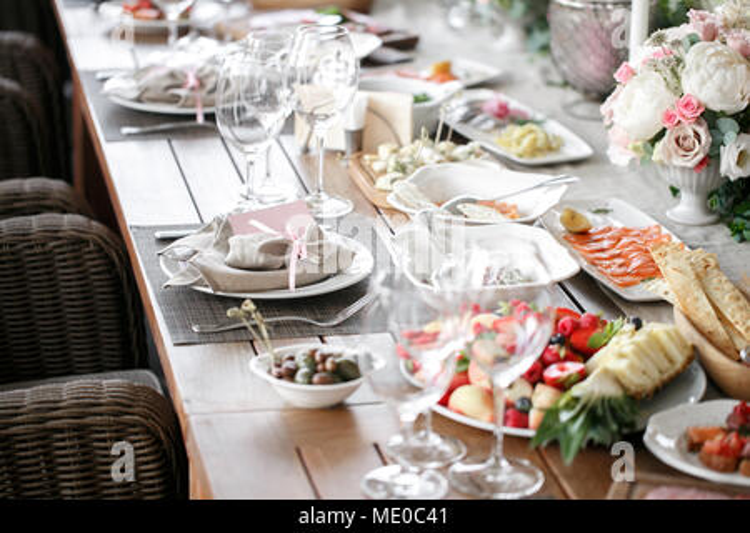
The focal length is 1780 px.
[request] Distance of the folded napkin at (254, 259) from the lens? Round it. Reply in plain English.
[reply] Looking through the camera, the folded napkin at (254, 259) is about 7 ft away.
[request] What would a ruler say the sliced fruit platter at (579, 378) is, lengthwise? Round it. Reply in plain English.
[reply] The estimate for the length of the sliced fruit platter at (579, 378) is 1 ft.
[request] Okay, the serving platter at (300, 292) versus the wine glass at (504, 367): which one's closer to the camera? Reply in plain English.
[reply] Depth-wise, of the serving platter at (300, 292) and the wine glass at (504, 367), the nearer is the wine glass.
